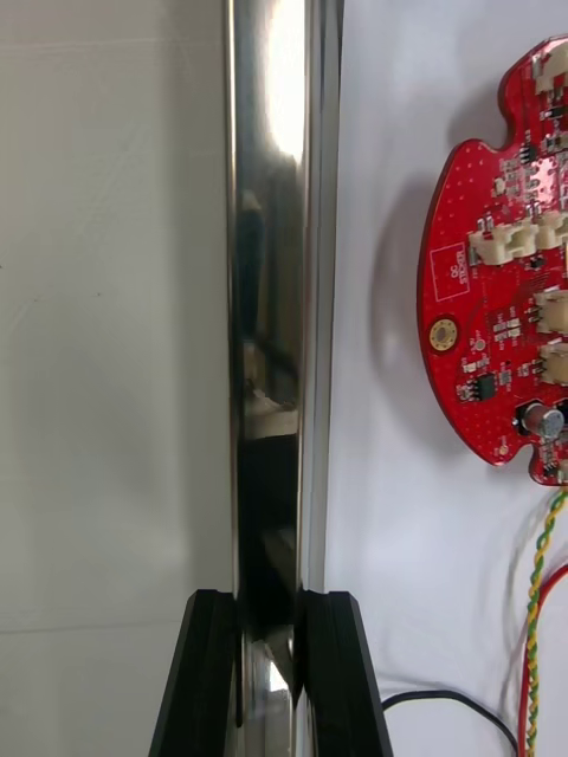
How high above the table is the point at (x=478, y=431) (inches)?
0.6 inches
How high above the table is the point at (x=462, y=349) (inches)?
0.6 inches
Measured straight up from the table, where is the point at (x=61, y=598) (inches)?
0.0 inches
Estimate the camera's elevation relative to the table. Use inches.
3.9 inches
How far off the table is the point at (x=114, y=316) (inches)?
0.0 inches
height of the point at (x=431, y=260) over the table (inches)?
0.6 inches
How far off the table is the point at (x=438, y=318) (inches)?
0.6 inches
